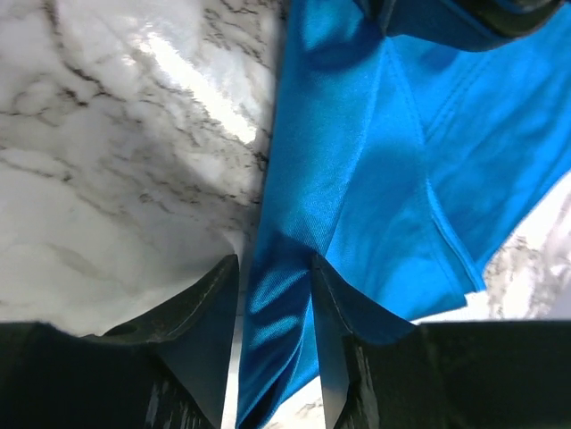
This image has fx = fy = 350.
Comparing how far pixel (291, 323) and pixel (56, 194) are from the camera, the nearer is pixel (56, 194).
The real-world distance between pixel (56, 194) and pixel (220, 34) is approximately 2.8 inches.
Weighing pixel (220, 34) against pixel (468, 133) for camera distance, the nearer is pixel (220, 34).
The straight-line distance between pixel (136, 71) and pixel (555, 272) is 19.1 inches.
